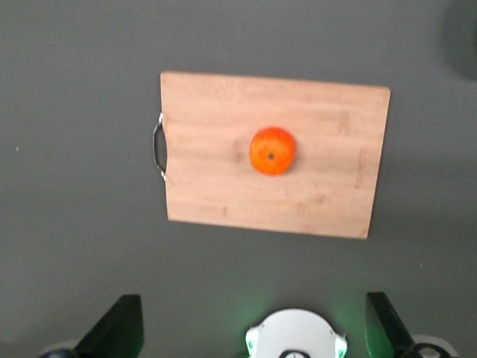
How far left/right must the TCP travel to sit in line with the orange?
Something like 0.001 m right.

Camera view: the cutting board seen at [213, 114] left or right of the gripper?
That's left.

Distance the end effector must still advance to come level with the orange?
Something like 0.363 m.

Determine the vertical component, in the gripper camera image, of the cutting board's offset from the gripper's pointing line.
0.114 m up relative to the gripper axis.

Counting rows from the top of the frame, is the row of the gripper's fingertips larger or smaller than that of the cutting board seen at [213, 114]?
The row number is larger for the gripper's fingertips.

